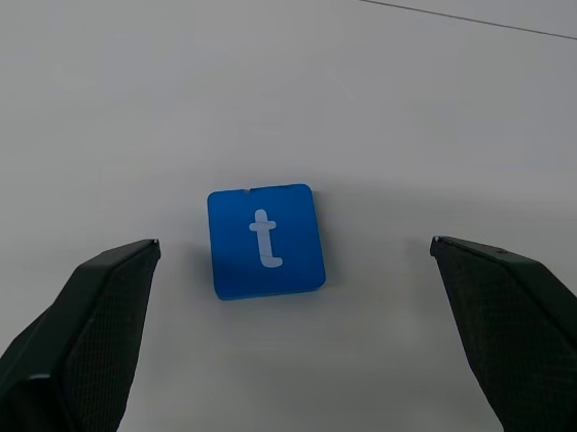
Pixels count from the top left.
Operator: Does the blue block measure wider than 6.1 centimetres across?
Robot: No
